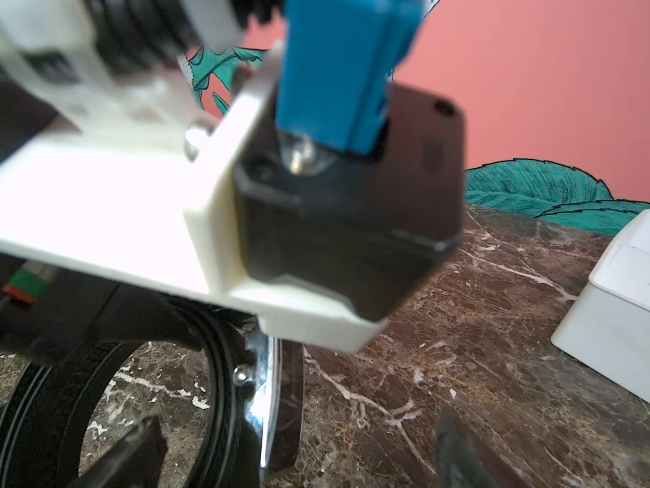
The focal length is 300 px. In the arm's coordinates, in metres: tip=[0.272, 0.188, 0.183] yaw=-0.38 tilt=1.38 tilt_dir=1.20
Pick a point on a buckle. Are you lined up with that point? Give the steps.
Buckle: pixel (271, 400)
Going straight down, the gripper lands at: (297, 428)
Offset right in the picture ~ -0.008 m
Offset up in the picture ~ 0.007 m
Picture right, in the arm's axes = (cos(yaw), sin(yaw)) = (cos(-0.38), sin(-0.38)) = (0.929, -0.371)
Picture up, in the arm's axes = (-sin(yaw), cos(yaw)) = (0.371, 0.929)
Move = offset right * picture right + offset up * picture up = -0.008 * (0.929, -0.371) + 0.007 * (0.371, 0.929) = (-0.005, 0.009) m
Target = tip + move = (0.272, 0.188) + (-0.005, 0.009) = (0.267, 0.197) m
Distance to move = sqrt((-0.005)**2 + 0.009**2) = 0.010 m
Lined up (within 0.02 m)? 0.010 < 0.02, so yes
